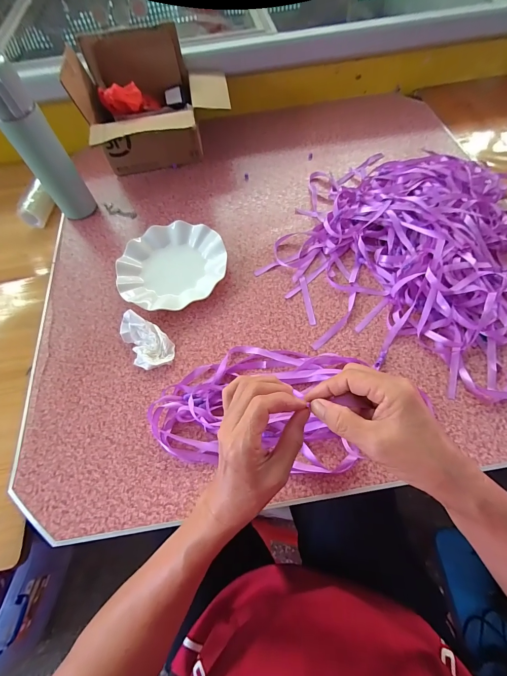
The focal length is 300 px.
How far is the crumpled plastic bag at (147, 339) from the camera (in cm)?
45.9
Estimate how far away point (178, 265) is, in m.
0.508
